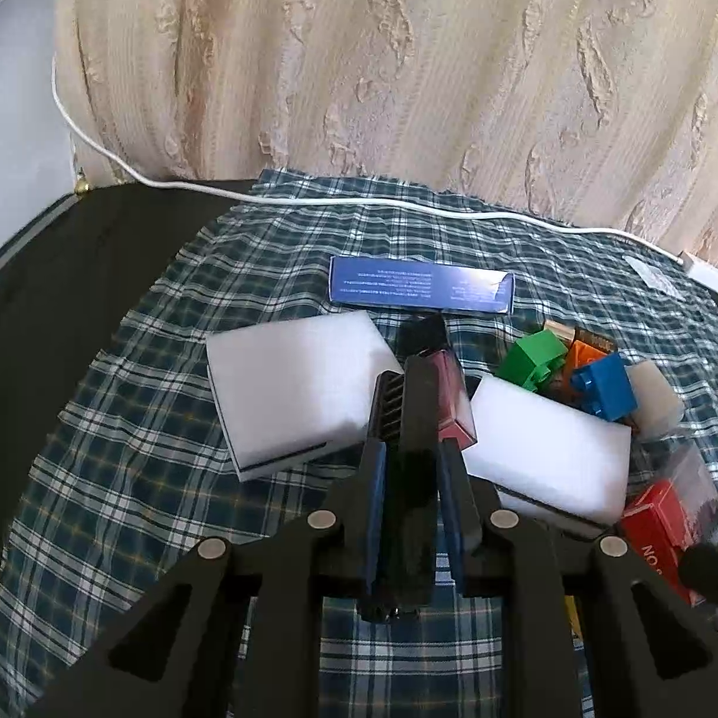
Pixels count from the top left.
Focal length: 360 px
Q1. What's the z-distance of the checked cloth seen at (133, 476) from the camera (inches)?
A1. Measured from the camera, the checked cloth seen at (133, 476) is 4.8 inches away.

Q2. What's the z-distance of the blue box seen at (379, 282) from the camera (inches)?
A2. Measured from the camera, the blue box seen at (379, 282) is 7.3 inches away.

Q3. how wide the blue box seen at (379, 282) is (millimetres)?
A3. Width-wise, the blue box seen at (379, 282) comes in at 25 millimetres.

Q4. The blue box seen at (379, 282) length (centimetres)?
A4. Tip to tip, the blue box seen at (379, 282) measures about 10.1 centimetres.

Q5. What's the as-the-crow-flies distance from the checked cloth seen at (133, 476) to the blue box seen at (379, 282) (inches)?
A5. As the crow flies, the checked cloth seen at (133, 476) to the blue box seen at (379, 282) is 6.2 inches.

